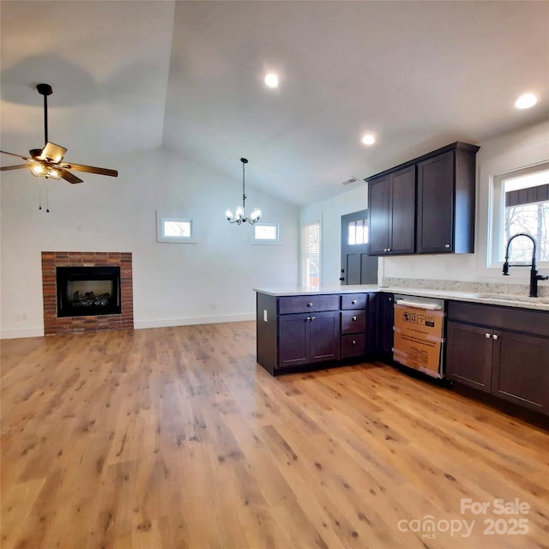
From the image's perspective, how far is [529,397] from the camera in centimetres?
231

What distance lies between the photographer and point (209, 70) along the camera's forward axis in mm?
3277

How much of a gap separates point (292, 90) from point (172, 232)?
12.3ft

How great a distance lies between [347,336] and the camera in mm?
3627

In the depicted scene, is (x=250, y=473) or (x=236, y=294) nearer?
(x=250, y=473)

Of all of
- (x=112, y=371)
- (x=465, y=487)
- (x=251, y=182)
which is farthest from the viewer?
(x=251, y=182)

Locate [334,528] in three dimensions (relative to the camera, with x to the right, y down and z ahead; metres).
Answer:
(0.28, 1.20, 1.41)

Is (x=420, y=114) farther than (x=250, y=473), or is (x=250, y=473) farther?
(x=420, y=114)

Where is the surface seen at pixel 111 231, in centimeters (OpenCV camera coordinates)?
(-304, -81, 557)

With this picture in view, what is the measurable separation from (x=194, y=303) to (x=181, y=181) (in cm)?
249

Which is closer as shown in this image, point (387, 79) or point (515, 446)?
point (515, 446)

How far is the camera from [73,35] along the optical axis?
2.54 metres

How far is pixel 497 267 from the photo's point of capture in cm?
311

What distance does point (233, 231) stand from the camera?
648 cm

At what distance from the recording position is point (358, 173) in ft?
15.2

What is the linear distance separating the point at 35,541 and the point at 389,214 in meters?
4.15

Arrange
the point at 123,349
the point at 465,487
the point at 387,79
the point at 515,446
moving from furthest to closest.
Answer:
the point at 123,349, the point at 387,79, the point at 515,446, the point at 465,487

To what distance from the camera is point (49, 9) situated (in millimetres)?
2248

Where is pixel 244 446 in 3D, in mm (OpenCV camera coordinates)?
(-210, 1184, 2061)

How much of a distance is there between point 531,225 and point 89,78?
15.6 feet

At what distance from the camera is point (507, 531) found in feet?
4.60

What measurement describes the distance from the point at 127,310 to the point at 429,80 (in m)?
5.71

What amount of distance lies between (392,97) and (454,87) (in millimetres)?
538
